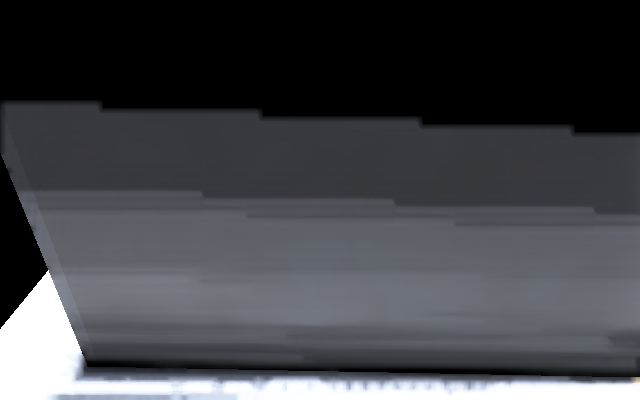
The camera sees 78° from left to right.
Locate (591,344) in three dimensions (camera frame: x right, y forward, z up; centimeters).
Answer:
(108.0, 157.1, -57.5)

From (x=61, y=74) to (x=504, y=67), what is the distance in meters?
1.10

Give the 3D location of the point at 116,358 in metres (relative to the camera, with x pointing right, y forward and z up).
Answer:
(-0.805, 1.561, -0.627)

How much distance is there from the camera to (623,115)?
1058 millimetres

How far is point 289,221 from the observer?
4.012 ft

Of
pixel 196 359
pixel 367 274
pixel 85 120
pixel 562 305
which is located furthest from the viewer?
pixel 196 359

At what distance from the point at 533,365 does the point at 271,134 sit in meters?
1.45

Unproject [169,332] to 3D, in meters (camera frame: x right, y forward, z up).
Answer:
(-0.566, 1.486, -0.498)

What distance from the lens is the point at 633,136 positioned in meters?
1.09

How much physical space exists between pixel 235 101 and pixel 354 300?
31.72 inches

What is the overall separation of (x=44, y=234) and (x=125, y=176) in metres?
0.36

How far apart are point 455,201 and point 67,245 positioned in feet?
4.01

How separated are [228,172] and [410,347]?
3.291ft

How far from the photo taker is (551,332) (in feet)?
5.01

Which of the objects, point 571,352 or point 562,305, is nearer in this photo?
point 562,305

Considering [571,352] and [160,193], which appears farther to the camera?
[571,352]

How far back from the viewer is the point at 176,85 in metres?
0.99

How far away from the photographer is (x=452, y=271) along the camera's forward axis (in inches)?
53.04

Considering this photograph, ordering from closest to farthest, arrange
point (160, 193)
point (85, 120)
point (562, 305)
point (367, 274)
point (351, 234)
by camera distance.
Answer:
point (85, 120), point (160, 193), point (351, 234), point (367, 274), point (562, 305)

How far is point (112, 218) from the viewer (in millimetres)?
1204

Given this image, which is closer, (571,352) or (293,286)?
(293,286)

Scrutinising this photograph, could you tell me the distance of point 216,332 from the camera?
149.1cm

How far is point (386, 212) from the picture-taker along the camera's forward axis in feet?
3.98
